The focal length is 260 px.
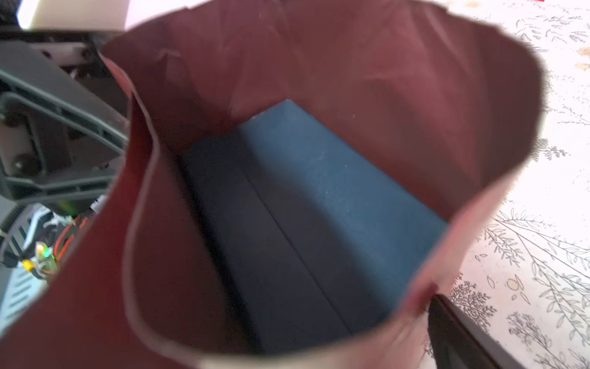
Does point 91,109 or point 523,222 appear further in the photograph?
point 523,222

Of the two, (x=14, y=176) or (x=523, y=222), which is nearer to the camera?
(x=14, y=176)

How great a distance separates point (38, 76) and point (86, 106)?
0.019 m

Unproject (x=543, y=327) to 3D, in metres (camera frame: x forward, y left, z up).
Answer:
(0.170, -0.166, -0.089)

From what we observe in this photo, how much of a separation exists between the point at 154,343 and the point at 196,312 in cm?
2.1

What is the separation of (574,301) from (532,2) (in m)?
0.507

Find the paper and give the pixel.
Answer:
(344, 43)

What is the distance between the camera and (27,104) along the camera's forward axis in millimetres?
105

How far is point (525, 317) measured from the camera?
175 millimetres

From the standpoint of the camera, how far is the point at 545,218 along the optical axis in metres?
0.207

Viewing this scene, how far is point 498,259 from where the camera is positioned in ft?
0.655

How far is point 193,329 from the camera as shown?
0.090 metres

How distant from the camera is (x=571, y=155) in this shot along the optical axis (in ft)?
0.765

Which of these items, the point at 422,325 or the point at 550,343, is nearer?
the point at 422,325

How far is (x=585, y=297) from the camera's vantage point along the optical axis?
6.79 inches

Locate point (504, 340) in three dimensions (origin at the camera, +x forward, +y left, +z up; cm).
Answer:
(17.2, -14.0, -9.6)

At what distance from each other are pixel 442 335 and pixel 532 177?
233 millimetres

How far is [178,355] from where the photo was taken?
0.230ft
